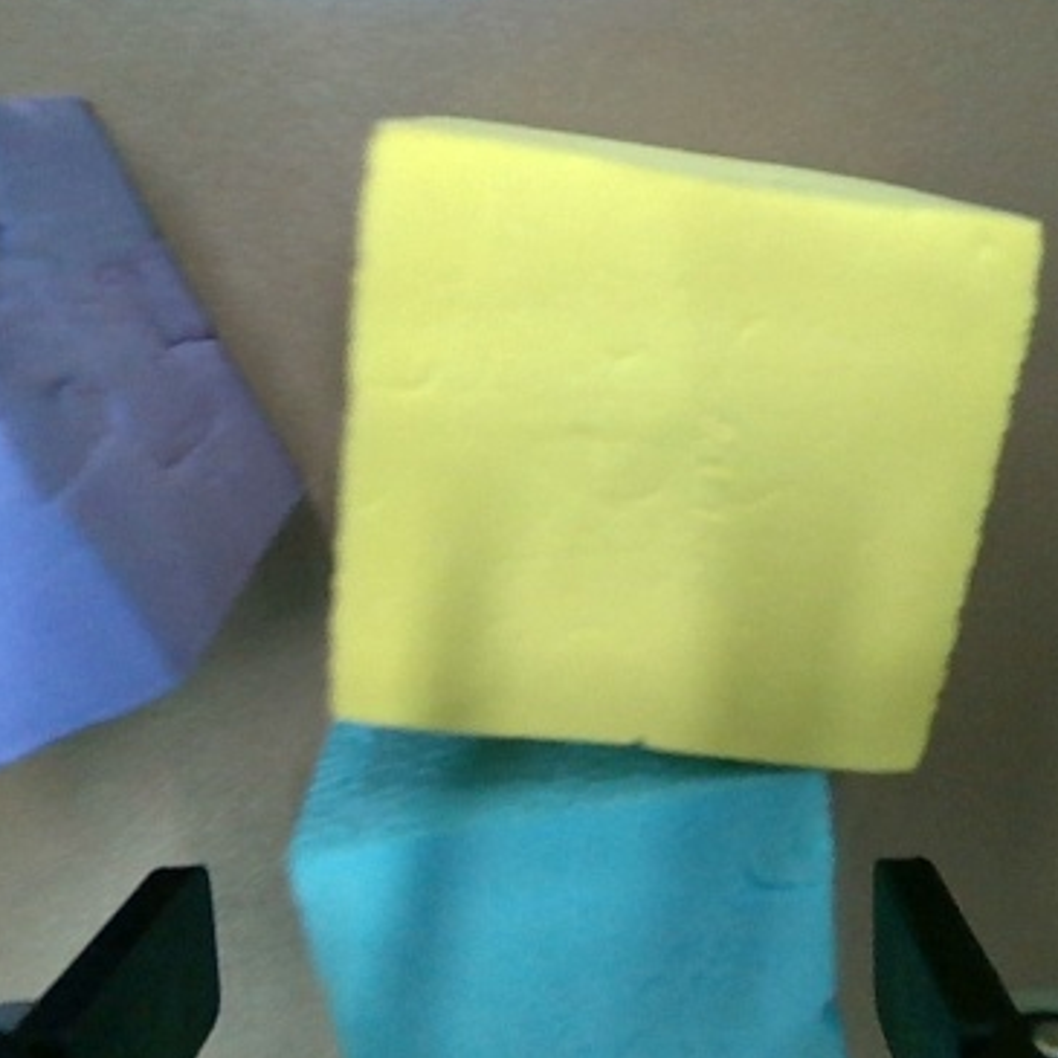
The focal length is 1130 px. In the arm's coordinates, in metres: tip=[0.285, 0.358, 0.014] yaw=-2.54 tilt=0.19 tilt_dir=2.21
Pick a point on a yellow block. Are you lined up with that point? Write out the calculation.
Yellow block: pixel (676, 430)
Where the gripper would land: (547, 879)
Offset right in the picture: about 0.016 m
Offset up in the picture: about 0.078 m
Picture right, in the arm's axes = (cos(yaw), sin(yaw)) = (cos(-2.54), sin(-2.54)) = (-0.824, -0.566)
Picture up, in the arm's axes = (-sin(yaw), cos(yaw)) = (0.566, -0.824)
Move = offset right * picture right + offset up * picture up = 0.016 * (-0.824, -0.566) + 0.078 * (0.566, -0.824) = (0.031, -0.073) m
Goal = tip + move = (0.285, 0.358) + (0.031, -0.073) = (0.316, 0.285) m
Distance to move = sqrt(0.031^2 + (-0.073)^2) = 0.079 m
Lined up (within 0.02 m)? 0.079 >= 0.02, so no
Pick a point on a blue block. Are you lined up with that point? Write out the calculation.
Blue block: pixel (572, 943)
Where the gripper would land: (547, 879)
Offset right in the picture: about 0.005 m
Offset up in the picture: about 0.021 m (as if seen from straight overhead; perspective puts the point's pixel below the landing spot)
Picture right, in the arm's axes = (cos(yaw), sin(yaw)) = (cos(-2.54), sin(-2.54)) = (-0.824, -0.566)
Picture up, in the arm's axes = (-sin(yaw), cos(yaw)) = (0.566, -0.824)
Move = offset right * picture right + offset up * picture up = 0.005 * (-0.824, -0.566) + 0.021 * (0.566, -0.824) = (0.008, -0.020) m
Goal = tip + move = (0.285, 0.358) + (0.008, -0.020) = (0.293, 0.338) m
Distance to move = sqrt(0.008^2 + (-0.020)^2) = 0.022 m
Lined up (within 0.02 m)? 0.022 >= 0.02, so no
